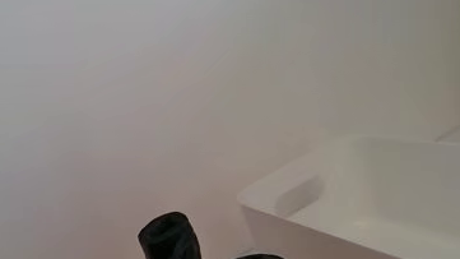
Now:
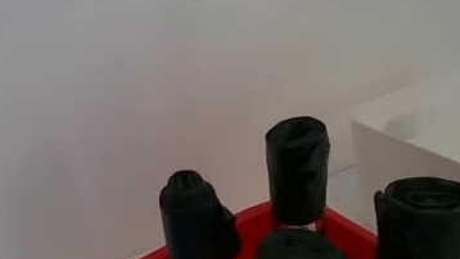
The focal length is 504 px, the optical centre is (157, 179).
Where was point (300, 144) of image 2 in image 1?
[166, 238]
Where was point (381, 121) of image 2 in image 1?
[274, 197]
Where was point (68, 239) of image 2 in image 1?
out of view
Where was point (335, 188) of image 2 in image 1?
out of view
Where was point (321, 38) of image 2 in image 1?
[209, 133]
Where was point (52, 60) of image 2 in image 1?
out of view
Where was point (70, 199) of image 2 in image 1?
out of view
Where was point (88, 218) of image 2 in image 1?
out of view
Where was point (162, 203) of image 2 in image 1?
out of view
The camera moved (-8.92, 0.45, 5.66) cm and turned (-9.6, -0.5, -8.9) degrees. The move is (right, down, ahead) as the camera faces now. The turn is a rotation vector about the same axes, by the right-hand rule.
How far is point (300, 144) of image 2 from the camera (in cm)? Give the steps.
In image 1: (166, 238)
Lens distortion: small
Without the rotation = (166, 238) rotated by (9.6, 0.5, 8.9) degrees = (168, 155)
Disparity in x = 168 − 300 = -132 px
Pixels from centre = 168 − 157 = 11 px
Depth = (focal length × move right − pixels from centre × move ahead) ÷ disparity = (504 × (-8.92) − 11 × 5.66) ÷ (-132) = (-4495.68 − 62.26) ÷ (-132) = -4557.94 ÷ (-132) = 34.5 cm
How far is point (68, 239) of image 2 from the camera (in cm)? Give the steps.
In image 1: out of view, so can't triangulate
Depth ≈ 48.2 cm
